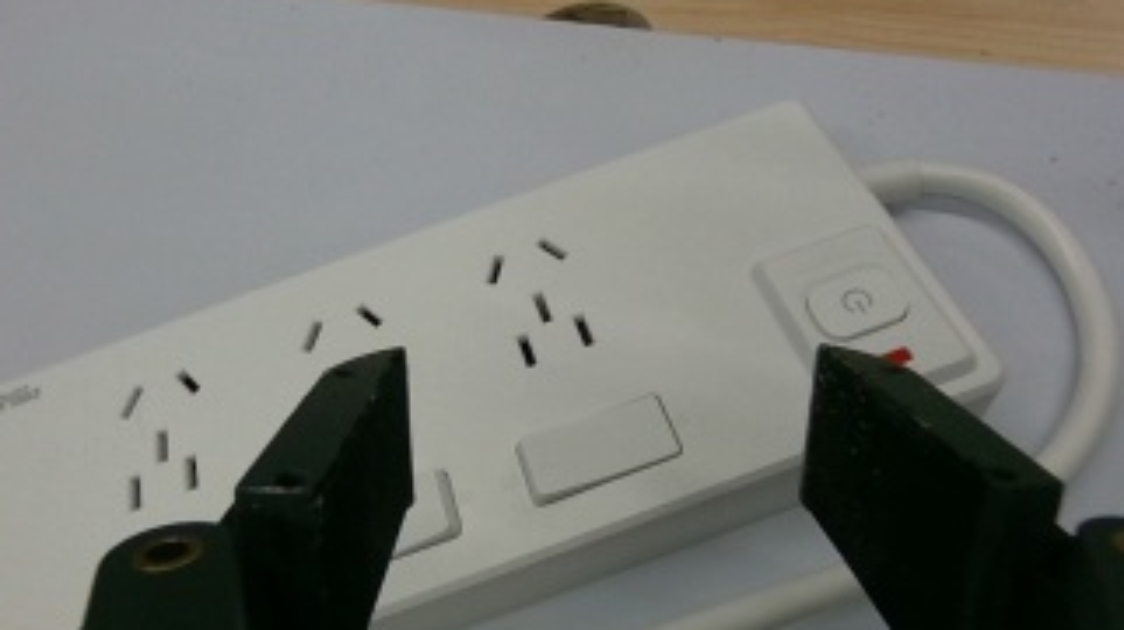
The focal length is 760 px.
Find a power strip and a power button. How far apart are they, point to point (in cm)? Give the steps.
Power strip: pixel (611, 313), depth: about 16.1 cm
Power button: pixel (859, 302), depth: about 14.9 cm
Gap in the image plane: about 4.8 cm
Depth gap = 16.1 - 14.9 = 1.2 cm
Straight-line distance = sqrt(gap in the image plane^2 + depth gap^2) = sqrt(4.8^2 + 1.2^2) = 4.9 cm
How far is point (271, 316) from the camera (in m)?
0.177
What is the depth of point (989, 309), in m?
0.173
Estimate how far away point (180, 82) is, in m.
0.273
